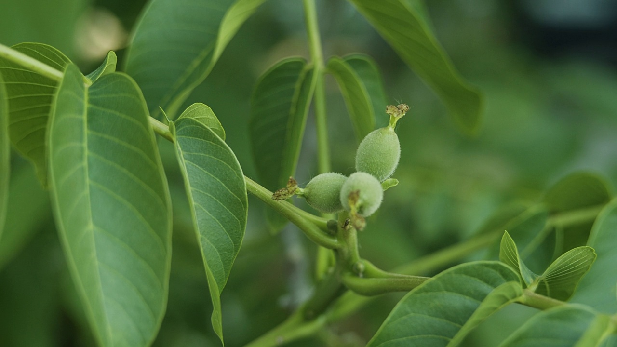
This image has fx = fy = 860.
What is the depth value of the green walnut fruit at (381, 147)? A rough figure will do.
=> About 30cm.
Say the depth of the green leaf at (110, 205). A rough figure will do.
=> The camera is 26cm from the green leaf at (110, 205).
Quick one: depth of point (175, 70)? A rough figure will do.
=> The depth is 39cm.
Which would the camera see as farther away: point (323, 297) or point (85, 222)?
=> The farther one is point (323, 297).
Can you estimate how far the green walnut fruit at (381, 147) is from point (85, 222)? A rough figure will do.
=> Straight line: 11cm.
